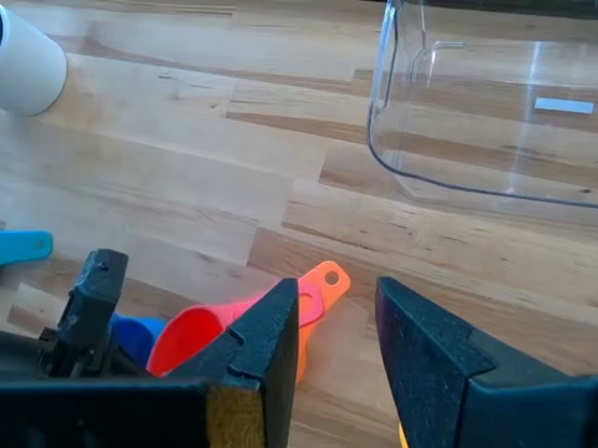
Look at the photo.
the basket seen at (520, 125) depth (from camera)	32.9 centimeters.
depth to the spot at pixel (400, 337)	8.5 centimeters.
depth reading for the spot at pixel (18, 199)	46.2 centimeters.
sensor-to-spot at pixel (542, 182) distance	31.7 centimeters.
